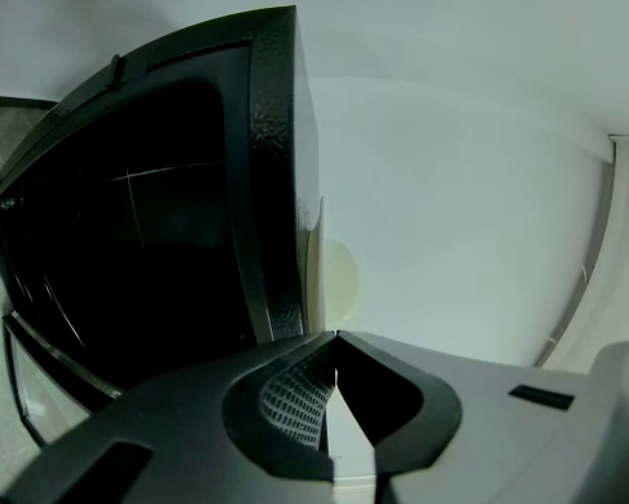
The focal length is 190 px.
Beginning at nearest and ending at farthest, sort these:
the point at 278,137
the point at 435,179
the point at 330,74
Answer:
the point at 278,137 → the point at 330,74 → the point at 435,179

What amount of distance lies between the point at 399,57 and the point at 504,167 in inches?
20.29

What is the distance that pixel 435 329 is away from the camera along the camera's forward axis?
2.375 feet

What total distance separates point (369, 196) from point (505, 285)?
2.567 feet

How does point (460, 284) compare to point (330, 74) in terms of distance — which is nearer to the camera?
point (330, 74)

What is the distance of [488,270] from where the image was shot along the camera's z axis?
620 mm

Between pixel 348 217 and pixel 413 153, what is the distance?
268 millimetres

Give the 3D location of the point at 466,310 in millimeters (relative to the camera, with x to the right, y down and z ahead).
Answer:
(644, 266, 690)

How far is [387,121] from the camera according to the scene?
44.2 cm

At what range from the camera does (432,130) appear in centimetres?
44.2

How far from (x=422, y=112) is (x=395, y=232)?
0.372 meters

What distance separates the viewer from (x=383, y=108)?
427 mm

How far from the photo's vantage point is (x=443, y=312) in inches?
27.12

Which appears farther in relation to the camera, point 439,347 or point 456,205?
point 439,347

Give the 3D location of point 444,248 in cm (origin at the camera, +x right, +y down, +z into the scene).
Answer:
(44.2, -0.6, 58.4)

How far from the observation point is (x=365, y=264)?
61.0cm

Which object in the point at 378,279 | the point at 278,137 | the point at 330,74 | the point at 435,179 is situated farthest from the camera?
the point at 378,279

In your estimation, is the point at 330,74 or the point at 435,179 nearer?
the point at 330,74

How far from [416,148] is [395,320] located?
24.03 inches

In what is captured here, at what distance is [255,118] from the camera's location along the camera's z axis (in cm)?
7.5

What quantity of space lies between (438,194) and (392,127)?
0.821 ft

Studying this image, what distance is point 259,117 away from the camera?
75 millimetres

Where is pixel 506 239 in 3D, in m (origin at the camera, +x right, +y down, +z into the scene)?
(0.758, -0.034, 0.568)
